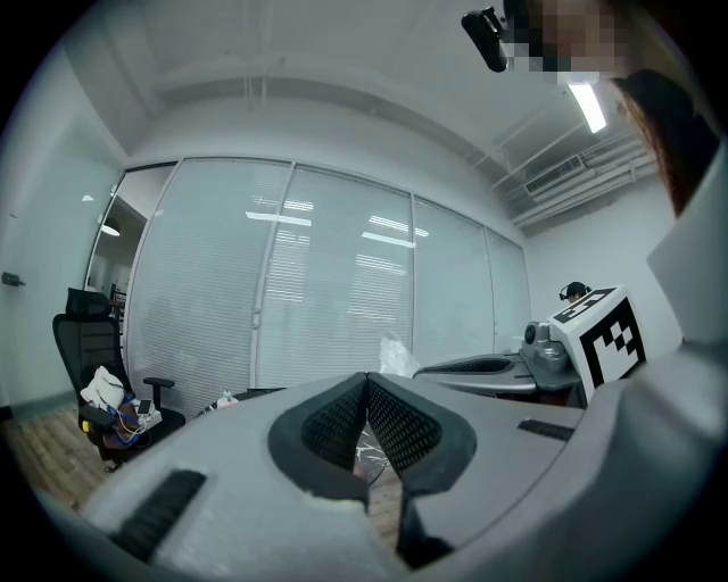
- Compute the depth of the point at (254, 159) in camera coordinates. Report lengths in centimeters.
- Estimated at 106.5 centimeters.
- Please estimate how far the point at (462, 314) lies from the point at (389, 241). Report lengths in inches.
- Estimated: 36.2 inches.
